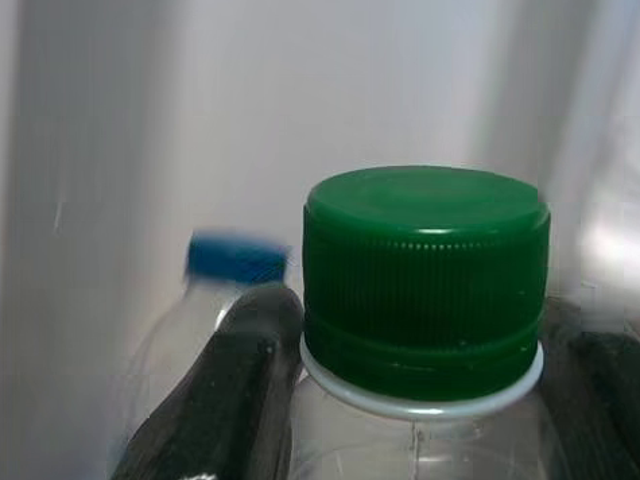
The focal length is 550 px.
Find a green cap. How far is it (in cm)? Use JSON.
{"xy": [426, 256], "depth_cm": 6.1}
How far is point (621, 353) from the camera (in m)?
0.070
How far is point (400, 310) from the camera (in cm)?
6.3
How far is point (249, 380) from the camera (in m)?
0.066
